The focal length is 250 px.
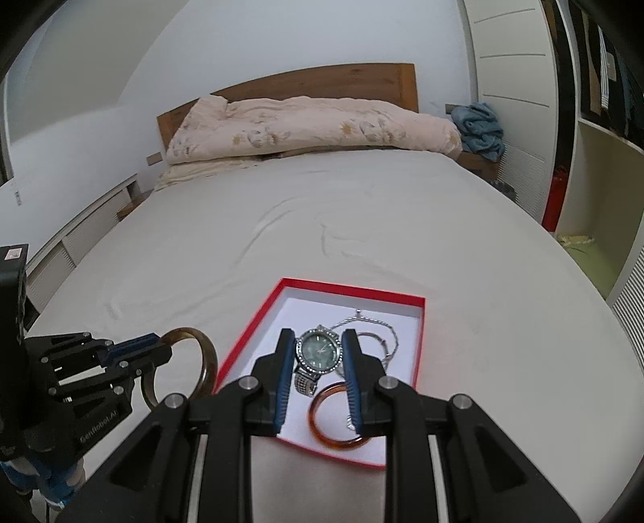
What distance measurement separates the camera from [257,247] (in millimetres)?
508

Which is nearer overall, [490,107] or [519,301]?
[519,301]

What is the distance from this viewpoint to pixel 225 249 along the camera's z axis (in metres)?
0.524

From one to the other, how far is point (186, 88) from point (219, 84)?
0.882 feet

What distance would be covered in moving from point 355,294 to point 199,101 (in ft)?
5.452

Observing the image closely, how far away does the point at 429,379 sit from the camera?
0.771ft

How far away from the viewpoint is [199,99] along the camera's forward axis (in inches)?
48.75

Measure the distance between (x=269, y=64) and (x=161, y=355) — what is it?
5.626ft

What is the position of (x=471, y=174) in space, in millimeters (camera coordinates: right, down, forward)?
(562, -334, 773)

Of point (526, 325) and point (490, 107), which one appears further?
point (490, 107)

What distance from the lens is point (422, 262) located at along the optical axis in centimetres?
40.1

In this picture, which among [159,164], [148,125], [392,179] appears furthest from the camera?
[159,164]

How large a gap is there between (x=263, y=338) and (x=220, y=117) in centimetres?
150.4

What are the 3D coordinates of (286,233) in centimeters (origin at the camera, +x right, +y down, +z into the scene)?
(-7.7, -6.1, 53.7)

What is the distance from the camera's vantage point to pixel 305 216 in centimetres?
59.4

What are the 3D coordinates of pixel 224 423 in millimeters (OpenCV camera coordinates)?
(-28, 46, 56)

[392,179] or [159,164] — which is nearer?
[392,179]

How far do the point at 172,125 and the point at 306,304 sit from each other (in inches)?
72.14

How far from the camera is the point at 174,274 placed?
1.551 ft

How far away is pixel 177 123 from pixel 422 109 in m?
1.727

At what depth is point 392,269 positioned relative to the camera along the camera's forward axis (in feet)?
1.304

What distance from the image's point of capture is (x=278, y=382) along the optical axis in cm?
8.0

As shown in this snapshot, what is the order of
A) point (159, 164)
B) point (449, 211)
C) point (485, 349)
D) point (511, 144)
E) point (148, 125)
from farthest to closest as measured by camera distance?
point (159, 164), point (148, 125), point (511, 144), point (449, 211), point (485, 349)
